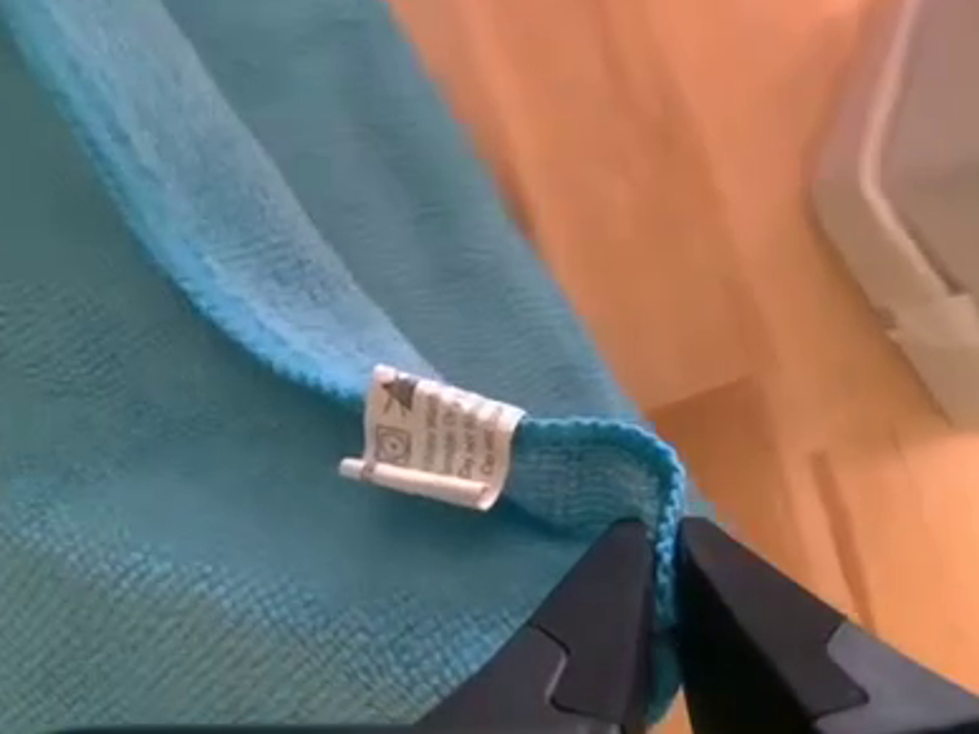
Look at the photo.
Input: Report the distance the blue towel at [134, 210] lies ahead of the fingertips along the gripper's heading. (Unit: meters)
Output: around 0.045m
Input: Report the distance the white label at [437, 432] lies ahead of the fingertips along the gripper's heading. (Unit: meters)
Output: around 0.023m
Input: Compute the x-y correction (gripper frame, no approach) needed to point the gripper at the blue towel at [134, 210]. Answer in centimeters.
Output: 8.7cm left, then 4.0cm up
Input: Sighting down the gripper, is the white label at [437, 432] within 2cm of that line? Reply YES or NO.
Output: NO
